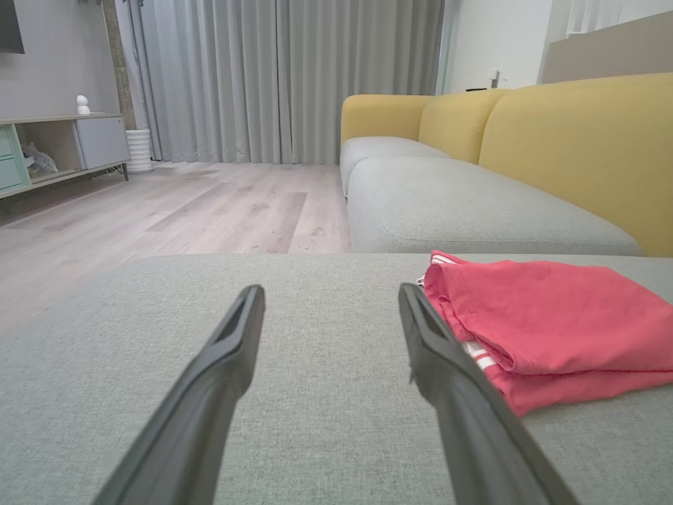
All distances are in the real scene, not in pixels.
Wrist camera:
Estimate the distance that separates pixel x=487, y=229 and pixel x=89, y=264. around 53.6 in
Quick one: depth of the yellow backrest at x=637, y=148? Write "N/A" for anything that's not in the picture. around 29.9 in
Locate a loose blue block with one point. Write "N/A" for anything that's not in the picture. N/A
